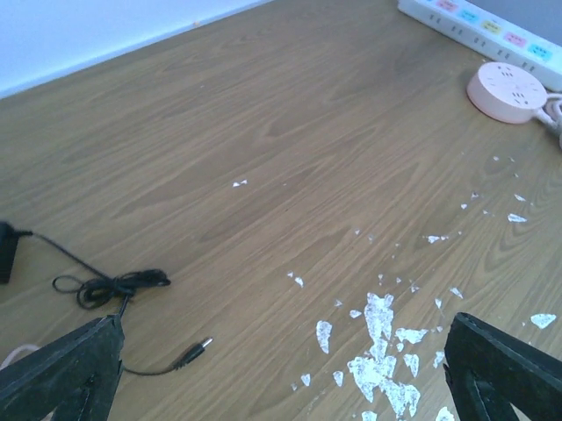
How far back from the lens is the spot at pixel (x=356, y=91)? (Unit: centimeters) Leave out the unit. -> 47.7
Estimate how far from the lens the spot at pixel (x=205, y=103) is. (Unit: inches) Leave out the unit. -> 16.8
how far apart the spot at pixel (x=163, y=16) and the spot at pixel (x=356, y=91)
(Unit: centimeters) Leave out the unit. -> 29.0
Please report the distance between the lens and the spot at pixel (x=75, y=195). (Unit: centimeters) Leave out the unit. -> 33.9
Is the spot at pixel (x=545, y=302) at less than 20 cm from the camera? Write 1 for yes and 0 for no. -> 0
